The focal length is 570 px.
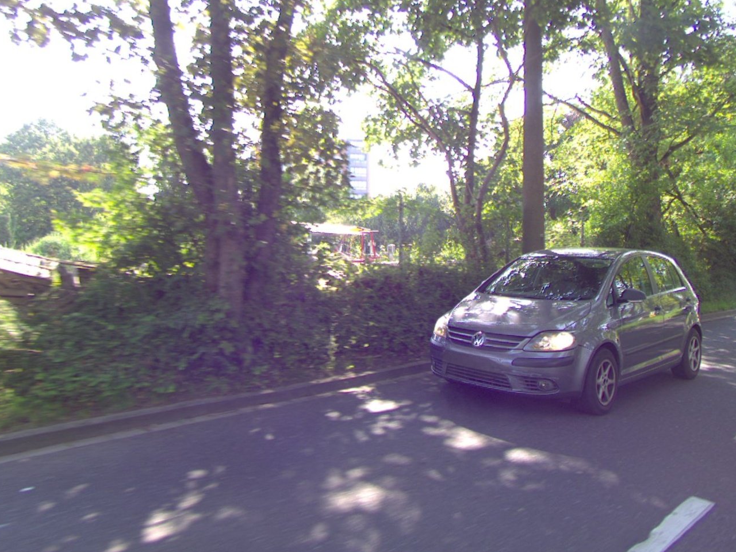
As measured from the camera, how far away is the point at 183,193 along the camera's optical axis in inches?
239

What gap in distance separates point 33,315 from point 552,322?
5.04m

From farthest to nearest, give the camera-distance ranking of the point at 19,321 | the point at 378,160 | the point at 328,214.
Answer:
the point at 378,160 > the point at 328,214 > the point at 19,321

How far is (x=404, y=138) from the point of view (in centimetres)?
1360

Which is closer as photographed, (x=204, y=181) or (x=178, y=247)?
(x=204, y=181)

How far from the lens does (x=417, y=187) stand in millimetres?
48998

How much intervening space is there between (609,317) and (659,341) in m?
1.12

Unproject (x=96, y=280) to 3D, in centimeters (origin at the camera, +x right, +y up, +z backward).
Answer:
(-285, -5, -578)

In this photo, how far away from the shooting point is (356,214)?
842 cm

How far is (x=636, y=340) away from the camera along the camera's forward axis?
237 inches

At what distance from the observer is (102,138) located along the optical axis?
4.94 metres

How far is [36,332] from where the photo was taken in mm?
5138

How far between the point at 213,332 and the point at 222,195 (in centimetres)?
136

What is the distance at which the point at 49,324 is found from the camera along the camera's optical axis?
5.34 meters

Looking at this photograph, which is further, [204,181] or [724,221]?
[724,221]

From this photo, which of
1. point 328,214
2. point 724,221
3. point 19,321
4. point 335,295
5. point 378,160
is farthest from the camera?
point 724,221

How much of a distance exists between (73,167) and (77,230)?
0.63 m

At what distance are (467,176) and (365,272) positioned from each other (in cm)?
423

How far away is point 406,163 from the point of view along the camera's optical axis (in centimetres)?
1365

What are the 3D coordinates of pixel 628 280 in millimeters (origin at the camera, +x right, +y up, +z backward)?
(3055, -45, -7057)

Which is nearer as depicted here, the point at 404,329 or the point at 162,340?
the point at 162,340

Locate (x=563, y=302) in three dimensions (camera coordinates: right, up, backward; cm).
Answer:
(189, -24, -578)

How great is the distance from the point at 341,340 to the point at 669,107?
40.8 ft
